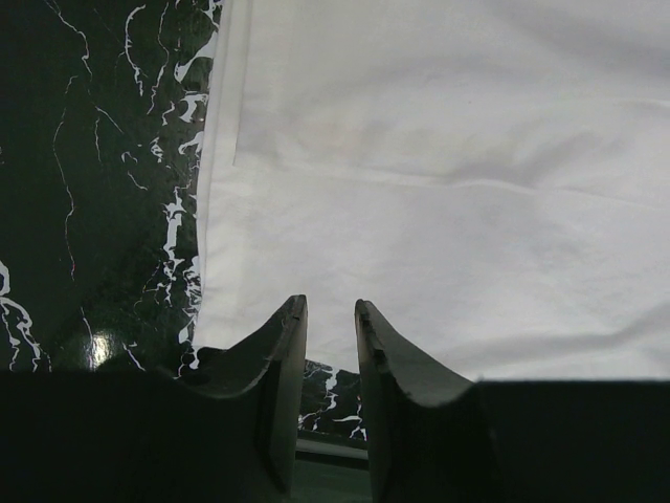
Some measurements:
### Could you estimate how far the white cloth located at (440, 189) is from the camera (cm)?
22.6 cm.

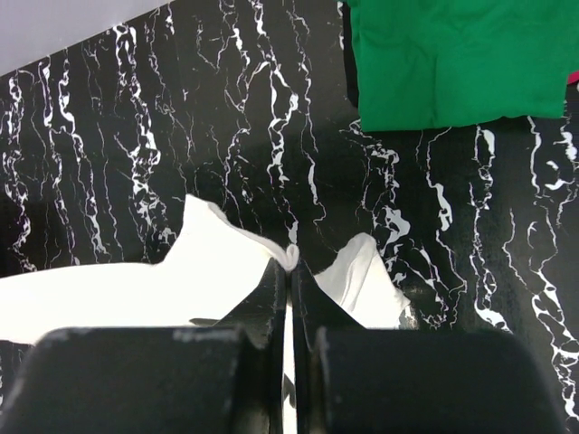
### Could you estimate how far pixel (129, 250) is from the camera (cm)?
53.0 cm.

